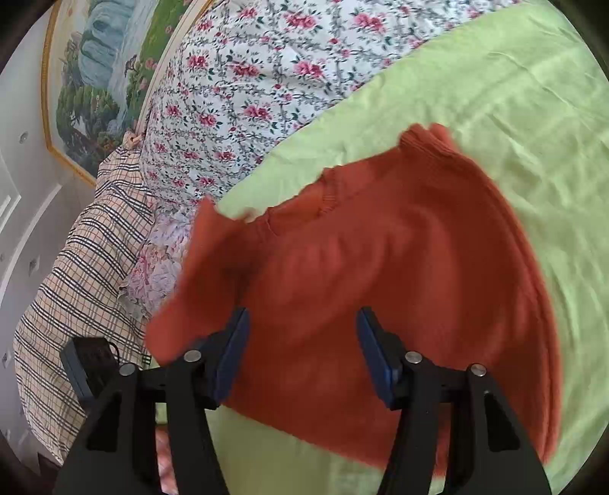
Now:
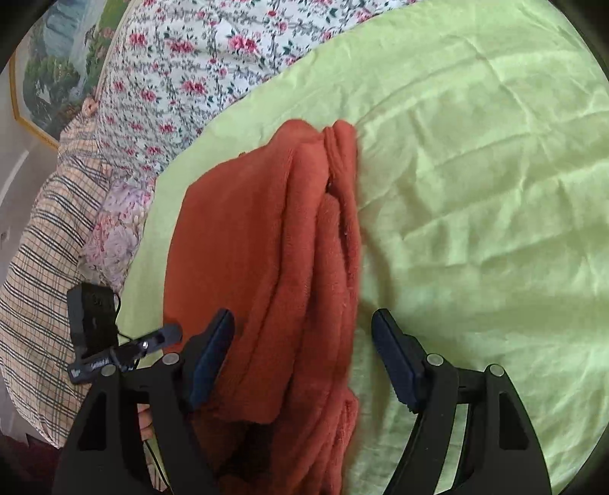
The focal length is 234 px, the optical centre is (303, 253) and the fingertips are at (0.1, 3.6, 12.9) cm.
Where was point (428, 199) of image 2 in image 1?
[532, 169]
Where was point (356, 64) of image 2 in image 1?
[423, 83]
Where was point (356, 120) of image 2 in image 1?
[447, 125]
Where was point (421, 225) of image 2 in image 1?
[535, 187]
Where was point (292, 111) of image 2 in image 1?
[376, 126]
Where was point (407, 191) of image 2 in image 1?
[514, 167]
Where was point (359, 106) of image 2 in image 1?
[444, 115]
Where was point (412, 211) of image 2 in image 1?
[524, 179]
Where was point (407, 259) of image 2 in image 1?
[536, 211]
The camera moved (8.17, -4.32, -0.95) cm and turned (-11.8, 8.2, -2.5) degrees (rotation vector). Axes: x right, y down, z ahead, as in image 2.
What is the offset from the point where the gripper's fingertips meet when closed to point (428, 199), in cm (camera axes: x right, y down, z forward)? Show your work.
In image 1: (532, 169)
Lens distortion: too large to triangulate
Depth ≈ 11.4 cm
Right of the camera ≈ 6.9 cm
Down from the camera ≈ -3.0 cm
Offset = (right, down, depth) - fingertips = (6.9, -3.0, 11.4) - (0.1, 3.6, 12.9) = (6.8, -6.6, -1.5) cm
Between the fingers? no
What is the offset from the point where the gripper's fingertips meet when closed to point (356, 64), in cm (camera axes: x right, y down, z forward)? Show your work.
In image 1: (423, 83)
Lens distortion: too large to triangulate
Depth ≈ 19.7 cm
Right of the camera ≈ 6.1 cm
Down from the camera ≈ -21.6 cm
Offset = (right, down, depth) - fingertips = (6.1, -21.6, 19.7) - (0.1, 3.6, 12.9) = (6.0, -25.2, 6.8) cm
Between the fingers? no
